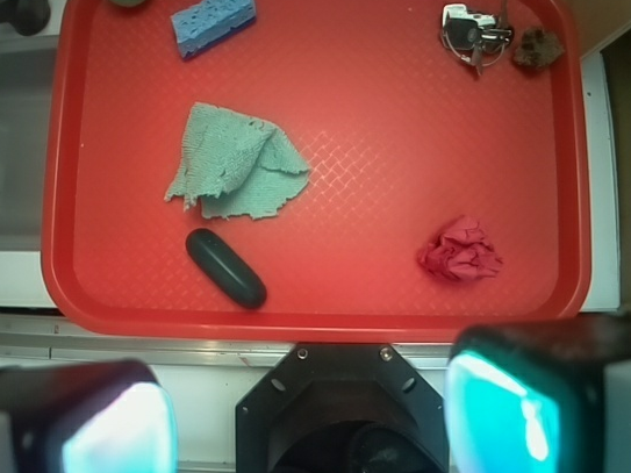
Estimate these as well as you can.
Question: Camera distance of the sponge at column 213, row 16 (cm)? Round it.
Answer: about 28 cm

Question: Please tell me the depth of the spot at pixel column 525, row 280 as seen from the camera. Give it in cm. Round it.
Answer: about 29 cm

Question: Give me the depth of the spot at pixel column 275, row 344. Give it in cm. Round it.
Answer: about 28 cm

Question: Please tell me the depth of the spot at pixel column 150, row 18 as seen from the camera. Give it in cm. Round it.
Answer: about 30 cm

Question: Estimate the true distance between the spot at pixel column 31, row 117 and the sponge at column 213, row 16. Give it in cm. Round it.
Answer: about 17 cm

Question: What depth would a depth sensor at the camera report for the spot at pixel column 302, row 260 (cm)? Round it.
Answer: about 29 cm

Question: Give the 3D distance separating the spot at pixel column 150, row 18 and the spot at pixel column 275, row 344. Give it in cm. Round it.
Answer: about 28 cm

